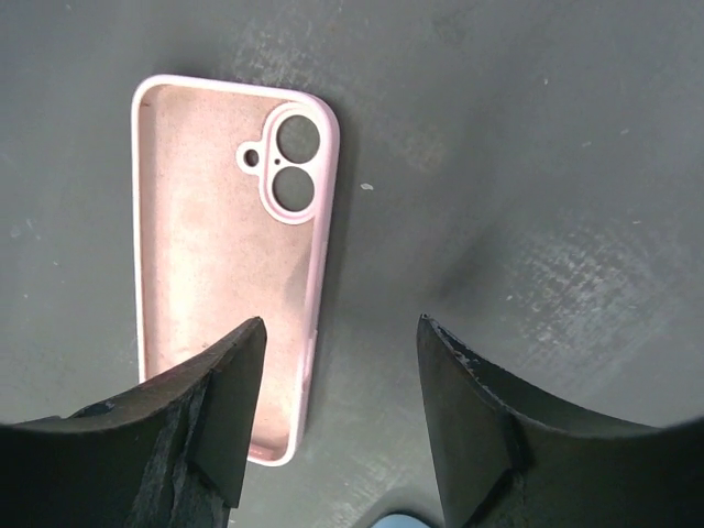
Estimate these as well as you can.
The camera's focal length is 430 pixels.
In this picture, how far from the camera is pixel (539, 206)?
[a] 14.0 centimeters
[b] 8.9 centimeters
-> [a]
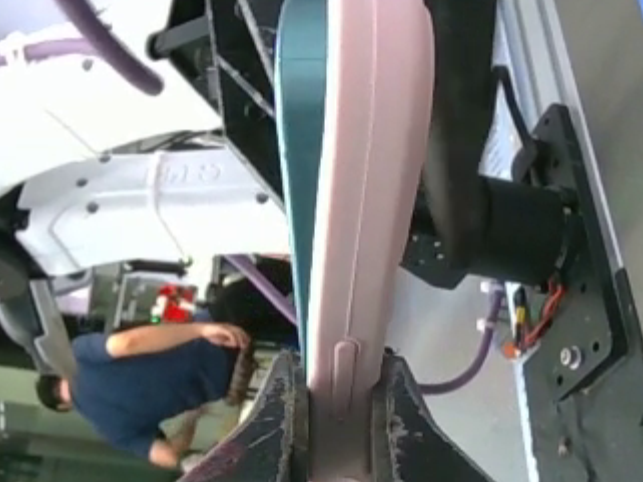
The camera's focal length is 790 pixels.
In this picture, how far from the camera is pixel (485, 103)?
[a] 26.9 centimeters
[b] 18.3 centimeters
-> [b]
